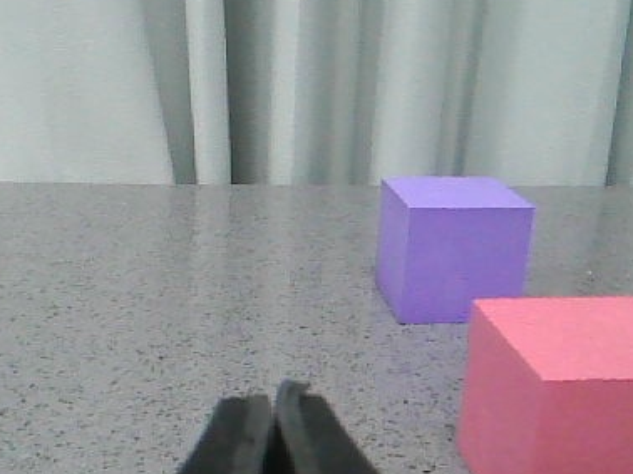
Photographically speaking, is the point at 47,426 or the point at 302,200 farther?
the point at 302,200

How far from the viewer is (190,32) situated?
2.048 feet

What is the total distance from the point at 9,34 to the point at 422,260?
1.253ft

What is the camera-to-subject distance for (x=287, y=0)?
62.4 cm

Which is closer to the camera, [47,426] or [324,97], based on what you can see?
[47,426]

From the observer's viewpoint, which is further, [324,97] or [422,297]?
[324,97]

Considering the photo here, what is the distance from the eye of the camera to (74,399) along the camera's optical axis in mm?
322

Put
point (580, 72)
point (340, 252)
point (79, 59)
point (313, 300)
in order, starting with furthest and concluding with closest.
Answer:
point (580, 72), point (79, 59), point (340, 252), point (313, 300)

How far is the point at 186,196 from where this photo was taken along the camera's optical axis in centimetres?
61.2

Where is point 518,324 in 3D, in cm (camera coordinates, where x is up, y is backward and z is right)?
(-2.8, -26.7, 6.4)

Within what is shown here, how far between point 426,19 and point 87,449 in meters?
0.459

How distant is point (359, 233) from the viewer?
545 mm

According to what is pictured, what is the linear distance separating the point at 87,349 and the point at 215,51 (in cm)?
32.7

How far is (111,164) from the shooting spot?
2.102 feet

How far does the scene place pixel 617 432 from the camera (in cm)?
24.0

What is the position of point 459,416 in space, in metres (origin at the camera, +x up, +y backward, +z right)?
(-0.070, -0.325, 0.056)

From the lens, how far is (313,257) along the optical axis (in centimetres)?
49.8

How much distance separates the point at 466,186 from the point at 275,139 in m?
0.263

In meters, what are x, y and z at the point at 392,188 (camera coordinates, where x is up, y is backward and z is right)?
(0.025, -0.426, 0.039)

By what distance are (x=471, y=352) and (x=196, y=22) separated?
0.413 metres

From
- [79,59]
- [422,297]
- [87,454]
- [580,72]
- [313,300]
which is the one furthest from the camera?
[580,72]

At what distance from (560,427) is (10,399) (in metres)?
0.208

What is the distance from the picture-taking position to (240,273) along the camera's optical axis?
465mm
